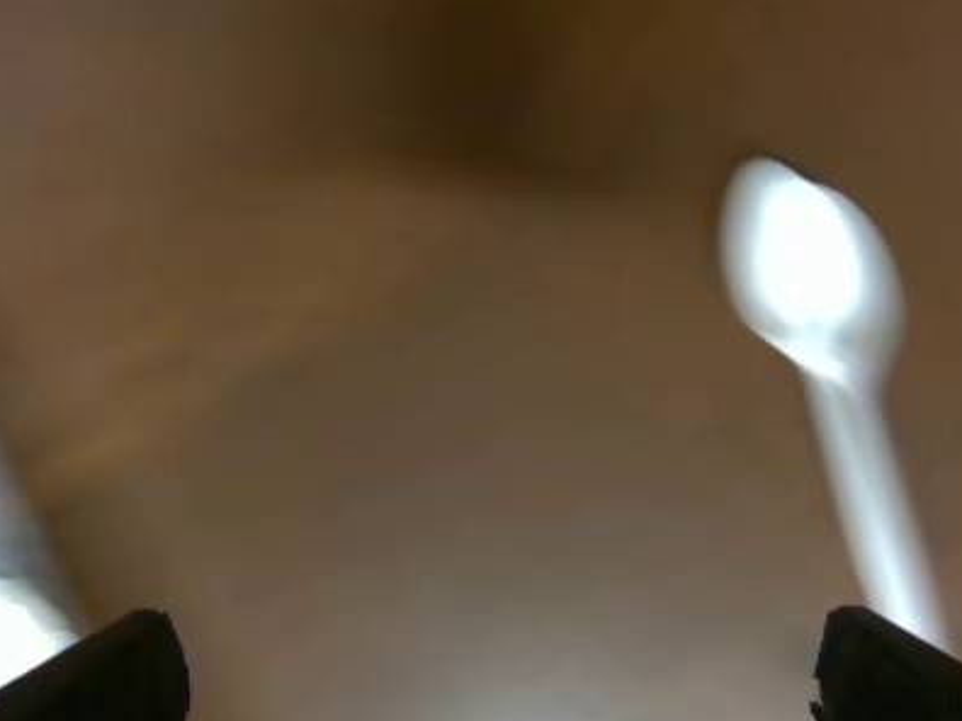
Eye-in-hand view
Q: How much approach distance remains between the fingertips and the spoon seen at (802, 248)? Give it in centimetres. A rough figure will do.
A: around 18 centimetres
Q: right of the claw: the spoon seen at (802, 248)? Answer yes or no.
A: yes
